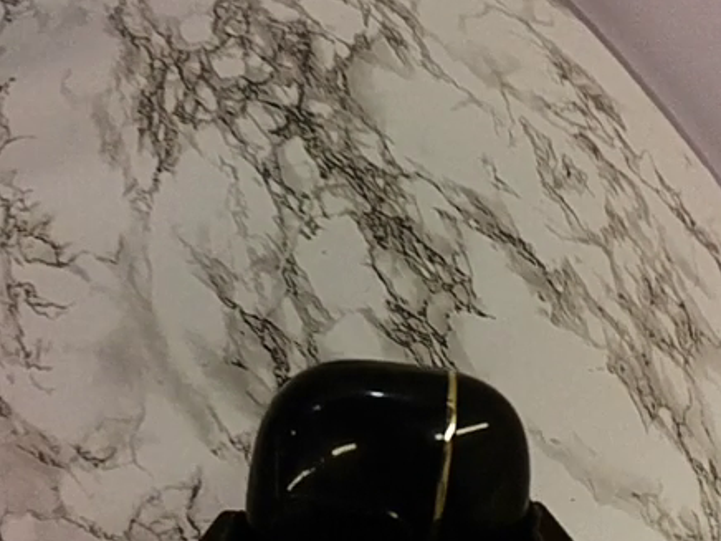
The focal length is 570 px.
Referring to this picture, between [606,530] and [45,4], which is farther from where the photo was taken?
[45,4]

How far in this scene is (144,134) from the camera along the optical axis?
12.26 inches

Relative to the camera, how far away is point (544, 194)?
0.361 metres

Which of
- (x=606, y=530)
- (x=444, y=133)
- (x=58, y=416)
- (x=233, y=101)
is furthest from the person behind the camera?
(x=444, y=133)

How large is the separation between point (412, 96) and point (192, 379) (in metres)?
0.234

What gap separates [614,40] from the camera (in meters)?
0.479

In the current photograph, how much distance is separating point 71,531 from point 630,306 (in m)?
0.337

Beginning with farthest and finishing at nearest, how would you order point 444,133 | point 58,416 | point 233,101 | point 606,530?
point 444,133 → point 233,101 → point 606,530 → point 58,416

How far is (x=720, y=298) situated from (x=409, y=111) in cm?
26.4

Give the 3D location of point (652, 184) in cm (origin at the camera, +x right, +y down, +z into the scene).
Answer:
(22.4, -6.5, 39.5)

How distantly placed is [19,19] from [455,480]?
41.5cm

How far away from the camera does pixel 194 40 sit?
1.160 ft

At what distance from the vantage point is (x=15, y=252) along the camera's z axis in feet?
0.859

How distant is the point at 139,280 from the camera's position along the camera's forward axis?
273 millimetres

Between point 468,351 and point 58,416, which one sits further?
point 468,351

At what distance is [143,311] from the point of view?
0.873ft

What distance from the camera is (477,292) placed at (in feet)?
1.035

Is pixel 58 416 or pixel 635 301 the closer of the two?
pixel 58 416

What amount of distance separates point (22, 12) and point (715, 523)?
578 mm

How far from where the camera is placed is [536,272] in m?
0.331

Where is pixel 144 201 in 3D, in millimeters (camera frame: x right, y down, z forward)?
(-117, -37, 293)

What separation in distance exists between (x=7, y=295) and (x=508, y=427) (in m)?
0.261

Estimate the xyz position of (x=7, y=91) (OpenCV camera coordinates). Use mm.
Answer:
(-226, -111, 303)
